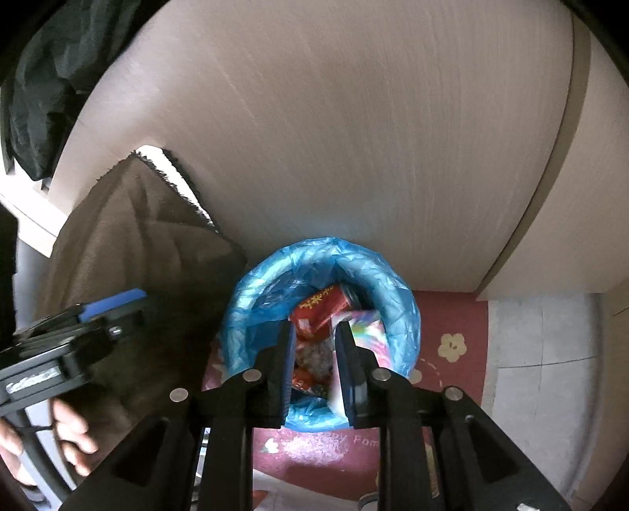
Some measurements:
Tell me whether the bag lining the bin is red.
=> No, it is blue
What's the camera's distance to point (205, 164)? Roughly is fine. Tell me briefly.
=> About 20 cm.
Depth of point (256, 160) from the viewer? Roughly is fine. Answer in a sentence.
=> I'd estimate 19 cm.
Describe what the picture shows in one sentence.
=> A black two-jawed gripper is held above a bin lined with a blue plastic bag and containing wrappers, standing on a reddish floral mat beside pale wood-grain panels.
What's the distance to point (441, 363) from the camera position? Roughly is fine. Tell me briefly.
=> 42 cm from the camera.
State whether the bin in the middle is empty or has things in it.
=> It has things in it
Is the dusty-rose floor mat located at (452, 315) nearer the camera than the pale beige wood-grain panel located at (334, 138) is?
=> No
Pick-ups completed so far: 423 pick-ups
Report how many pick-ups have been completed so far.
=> 423 pick-ups
